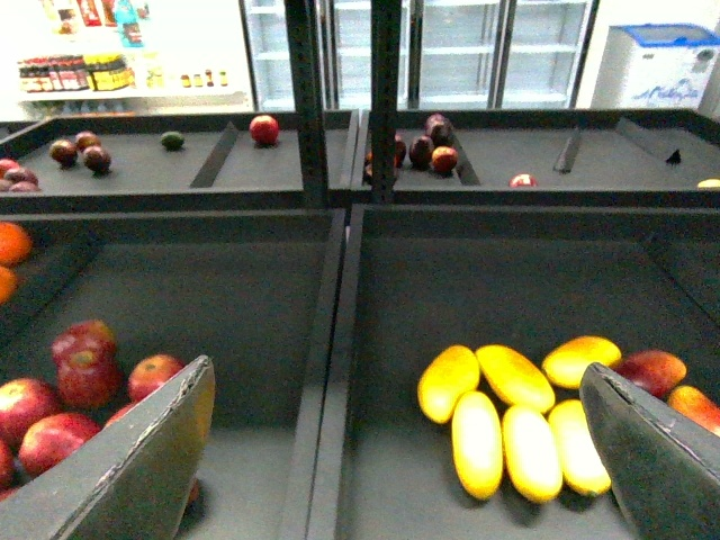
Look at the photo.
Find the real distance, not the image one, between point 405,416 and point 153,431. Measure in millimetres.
~533 millimetres

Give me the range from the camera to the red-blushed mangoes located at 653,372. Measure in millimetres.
~564 millimetres

